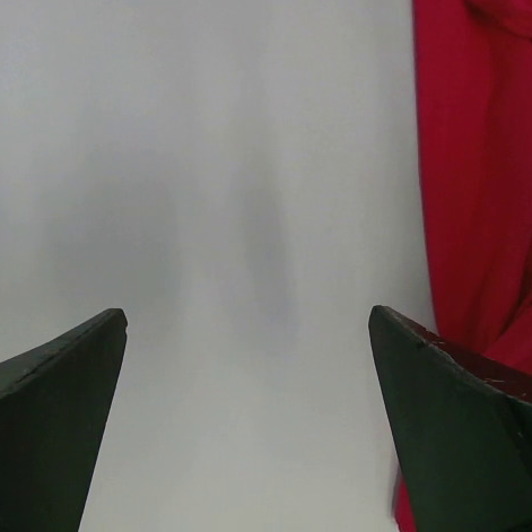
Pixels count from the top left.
- Before grasping the cloth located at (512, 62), does the gripper need to go left?
- no
- How far ahead of the fingertips, along the approach axis, is the cloth, in centimeters?
- The cloth: 21.9cm.
